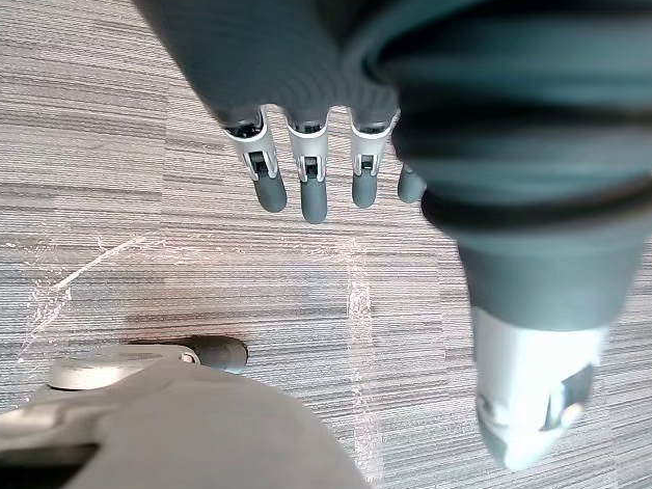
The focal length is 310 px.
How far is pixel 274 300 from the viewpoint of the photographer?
54.5cm

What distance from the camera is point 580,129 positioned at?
4.7 cm

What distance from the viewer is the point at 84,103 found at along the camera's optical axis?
516mm

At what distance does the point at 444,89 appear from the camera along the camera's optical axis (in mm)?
54

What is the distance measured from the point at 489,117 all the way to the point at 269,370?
0.542 metres

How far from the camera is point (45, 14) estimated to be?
521mm

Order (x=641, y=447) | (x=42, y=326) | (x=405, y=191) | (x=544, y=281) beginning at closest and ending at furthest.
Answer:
(x=544, y=281) < (x=405, y=191) < (x=42, y=326) < (x=641, y=447)

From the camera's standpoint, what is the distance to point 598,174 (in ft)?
0.164

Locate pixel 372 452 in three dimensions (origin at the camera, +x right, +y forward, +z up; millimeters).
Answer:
(84, 551, -375)

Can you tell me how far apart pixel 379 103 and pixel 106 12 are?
2.274 ft

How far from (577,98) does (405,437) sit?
2.170 feet

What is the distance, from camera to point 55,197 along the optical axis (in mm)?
488

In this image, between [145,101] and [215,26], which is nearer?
[215,26]

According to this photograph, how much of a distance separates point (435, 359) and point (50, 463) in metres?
0.617

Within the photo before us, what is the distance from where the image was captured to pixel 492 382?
88 mm

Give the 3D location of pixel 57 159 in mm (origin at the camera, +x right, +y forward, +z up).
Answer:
(-408, 495, 129)

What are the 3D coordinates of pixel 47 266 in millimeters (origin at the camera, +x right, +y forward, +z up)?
(-409, 474, -33)

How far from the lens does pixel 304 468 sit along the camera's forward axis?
127 millimetres

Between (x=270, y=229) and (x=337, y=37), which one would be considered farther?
(x=270, y=229)

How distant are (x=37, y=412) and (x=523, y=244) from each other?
18.7 centimetres

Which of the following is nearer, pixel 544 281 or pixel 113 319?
pixel 544 281

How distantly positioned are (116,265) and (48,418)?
42.8 centimetres

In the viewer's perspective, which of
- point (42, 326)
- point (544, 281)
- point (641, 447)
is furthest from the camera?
point (641, 447)
